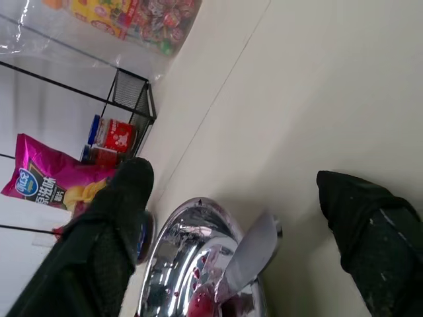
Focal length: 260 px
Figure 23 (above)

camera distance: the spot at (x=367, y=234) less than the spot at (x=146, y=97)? yes
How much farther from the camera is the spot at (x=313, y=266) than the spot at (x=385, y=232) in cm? 3.5
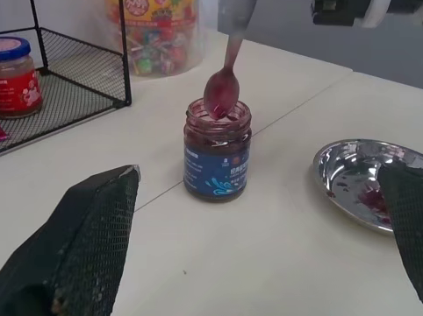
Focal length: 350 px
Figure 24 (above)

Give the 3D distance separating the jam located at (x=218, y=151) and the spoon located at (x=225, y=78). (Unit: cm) 5.6
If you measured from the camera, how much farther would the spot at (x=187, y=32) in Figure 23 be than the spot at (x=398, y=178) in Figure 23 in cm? 30.0
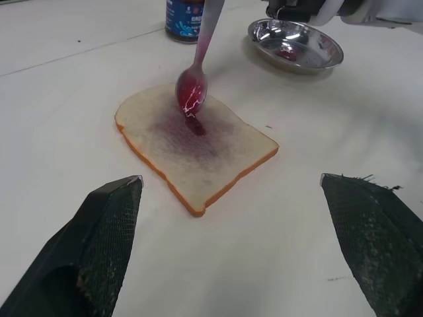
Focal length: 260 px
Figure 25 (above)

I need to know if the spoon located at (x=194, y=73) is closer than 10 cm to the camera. no
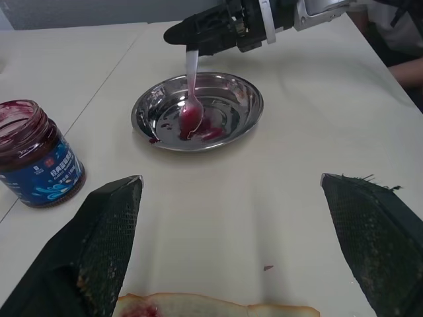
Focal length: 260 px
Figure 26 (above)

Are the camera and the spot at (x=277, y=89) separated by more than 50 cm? no
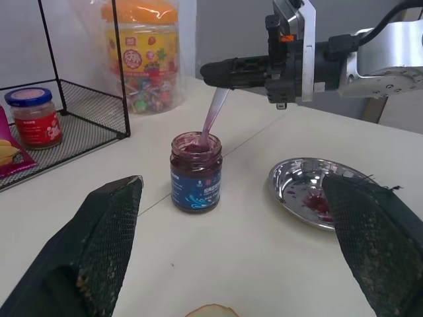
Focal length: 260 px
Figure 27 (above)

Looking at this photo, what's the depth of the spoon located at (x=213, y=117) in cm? 28.0
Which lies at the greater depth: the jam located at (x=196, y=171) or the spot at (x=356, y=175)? spot at (x=356, y=175)
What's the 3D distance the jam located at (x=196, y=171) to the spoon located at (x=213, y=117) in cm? 6.1
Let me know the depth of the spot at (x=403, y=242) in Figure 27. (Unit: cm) 6.1
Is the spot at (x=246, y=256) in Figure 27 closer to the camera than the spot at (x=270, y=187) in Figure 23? no
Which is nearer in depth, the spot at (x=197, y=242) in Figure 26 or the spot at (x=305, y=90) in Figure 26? spot at (x=197, y=242) in Figure 26
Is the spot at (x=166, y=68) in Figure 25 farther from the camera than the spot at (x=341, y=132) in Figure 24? no
